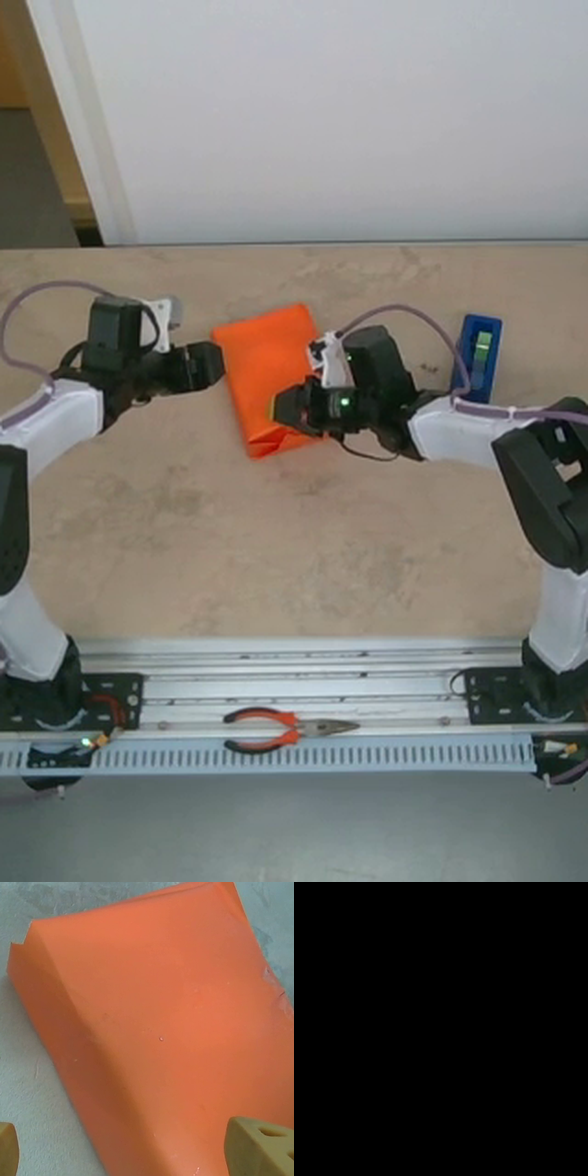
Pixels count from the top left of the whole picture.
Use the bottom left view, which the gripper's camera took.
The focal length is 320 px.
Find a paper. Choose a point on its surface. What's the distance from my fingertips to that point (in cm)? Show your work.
Where the fingertips would meet: at (118, 1133), depth: about 9.4 cm
Paper: at (185, 1045), depth: about 16.3 cm
Ahead = object depth - fingertip depth = 16.3 - 9.4 = 6.9 cm
Right of the fingertips: about 3.4 cm
Down from the fingertips: about -2.0 cm
Distance = sqrt(ahead^2 + right^2 + down^2) = sqrt(6.9^2 + 3.4^2 + (-2.0)^2) = 7.9 cm
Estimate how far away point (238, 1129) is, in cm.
8.4
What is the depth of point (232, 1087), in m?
0.168
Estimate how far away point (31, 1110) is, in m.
0.189
